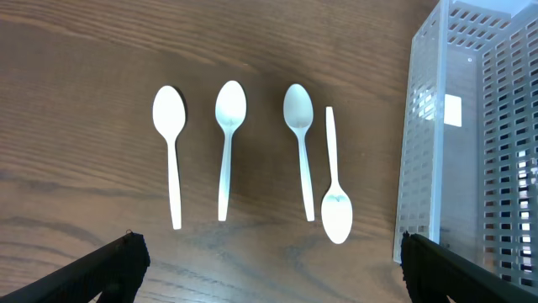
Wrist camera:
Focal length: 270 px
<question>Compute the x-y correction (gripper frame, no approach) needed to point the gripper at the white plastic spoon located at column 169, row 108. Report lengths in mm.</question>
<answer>The alignment correction needed for the white plastic spoon located at column 169, row 108 in the gripper's frame is 122 mm left and 26 mm down.</answer>
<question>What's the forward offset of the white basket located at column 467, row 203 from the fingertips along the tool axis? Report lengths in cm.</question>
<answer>Looks like 21 cm.</answer>
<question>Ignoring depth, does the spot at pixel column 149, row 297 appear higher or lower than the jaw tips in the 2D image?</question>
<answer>In the 2D image, the spot at pixel column 149, row 297 appears lower than the jaw tips.</answer>
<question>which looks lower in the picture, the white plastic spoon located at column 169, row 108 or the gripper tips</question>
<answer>In the picture, the gripper tips appear lower than the white plastic spoon located at column 169, row 108.</answer>
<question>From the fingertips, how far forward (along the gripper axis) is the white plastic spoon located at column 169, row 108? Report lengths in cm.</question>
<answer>About 25 cm along the axis.</answer>
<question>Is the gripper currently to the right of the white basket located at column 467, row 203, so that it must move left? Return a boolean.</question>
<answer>False</answer>
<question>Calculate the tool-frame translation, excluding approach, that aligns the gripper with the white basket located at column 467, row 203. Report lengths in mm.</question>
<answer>The in-plane displacement from the gripper axis to the white basket located at column 467, row 203 amounts to 246 mm right and 135 mm down.</answer>
